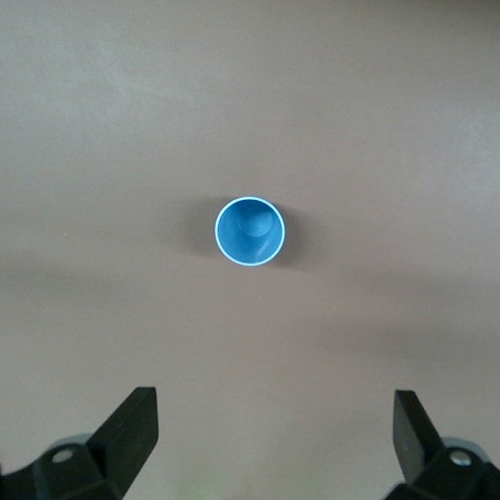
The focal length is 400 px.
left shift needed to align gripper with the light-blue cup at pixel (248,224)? Yes
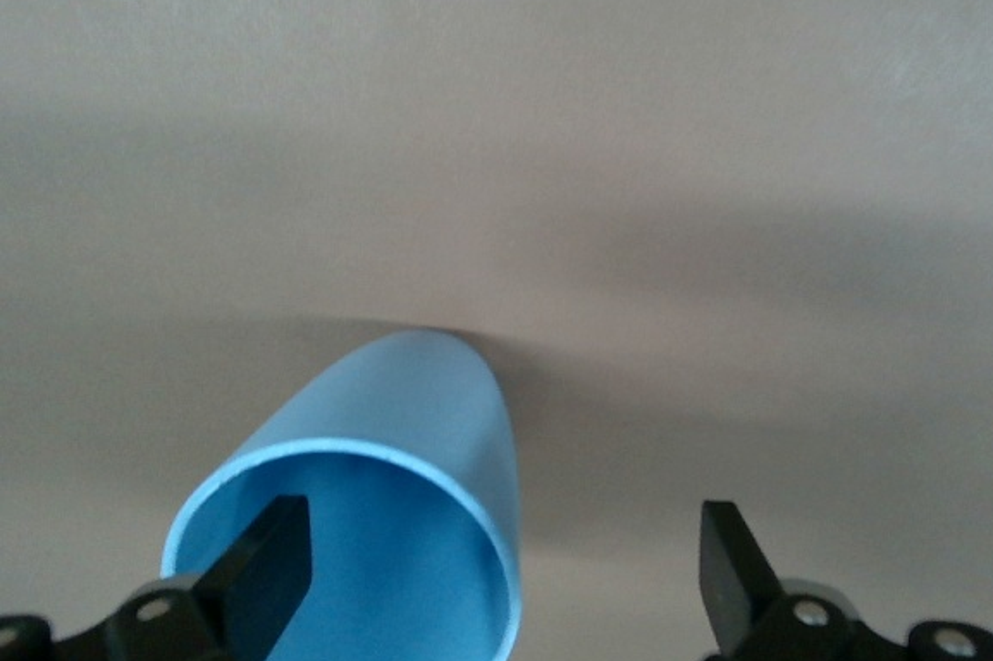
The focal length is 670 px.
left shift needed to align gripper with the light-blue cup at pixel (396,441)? Yes
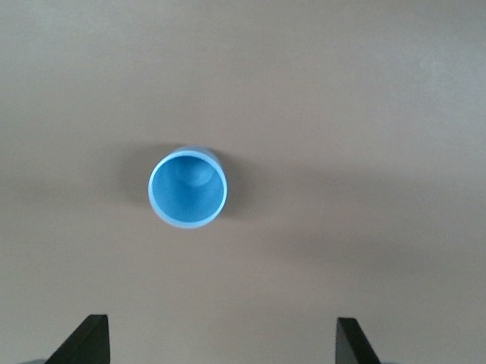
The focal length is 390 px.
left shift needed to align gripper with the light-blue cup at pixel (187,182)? Yes
